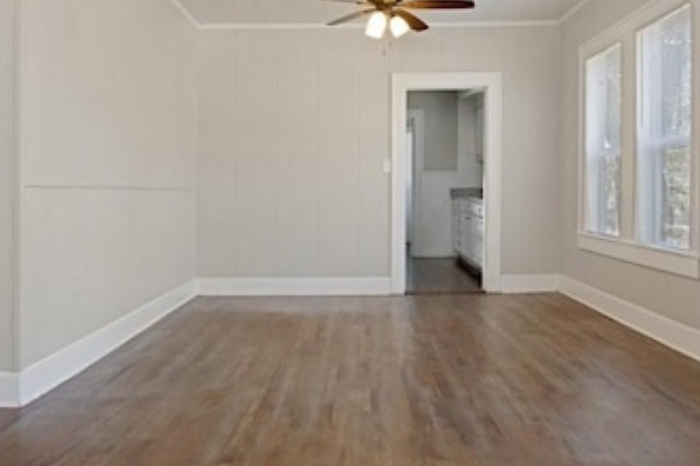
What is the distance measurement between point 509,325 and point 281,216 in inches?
104

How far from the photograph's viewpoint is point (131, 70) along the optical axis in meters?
4.60

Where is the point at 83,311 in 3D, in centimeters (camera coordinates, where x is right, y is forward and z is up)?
(-155, 381, -45)

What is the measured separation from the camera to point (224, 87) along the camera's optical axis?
6556 millimetres

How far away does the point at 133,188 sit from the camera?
15.4 feet

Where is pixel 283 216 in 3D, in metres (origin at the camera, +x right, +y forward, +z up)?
(-0.68, 6.64, 0.18)

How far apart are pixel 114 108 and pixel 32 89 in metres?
1.13

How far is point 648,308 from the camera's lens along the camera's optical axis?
465 cm

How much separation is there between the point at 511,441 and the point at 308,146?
4389 mm

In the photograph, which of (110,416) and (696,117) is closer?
(110,416)

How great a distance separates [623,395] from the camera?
3293 mm

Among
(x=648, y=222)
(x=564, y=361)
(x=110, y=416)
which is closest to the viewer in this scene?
(x=110, y=416)

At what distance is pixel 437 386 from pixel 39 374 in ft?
6.62

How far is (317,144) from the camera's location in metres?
6.58

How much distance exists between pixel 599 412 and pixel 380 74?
4.33 metres

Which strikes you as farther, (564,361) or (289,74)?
(289,74)

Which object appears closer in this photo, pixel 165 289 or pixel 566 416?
pixel 566 416

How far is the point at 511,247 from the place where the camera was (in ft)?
21.8

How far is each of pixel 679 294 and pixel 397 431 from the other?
238 cm

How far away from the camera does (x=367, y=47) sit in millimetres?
6530

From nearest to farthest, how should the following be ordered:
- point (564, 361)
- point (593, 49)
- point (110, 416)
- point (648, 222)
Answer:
point (110, 416)
point (564, 361)
point (648, 222)
point (593, 49)

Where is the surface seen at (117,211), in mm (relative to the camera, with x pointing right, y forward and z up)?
(-1561, 4372, 144)

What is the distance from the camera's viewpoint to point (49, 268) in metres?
3.36
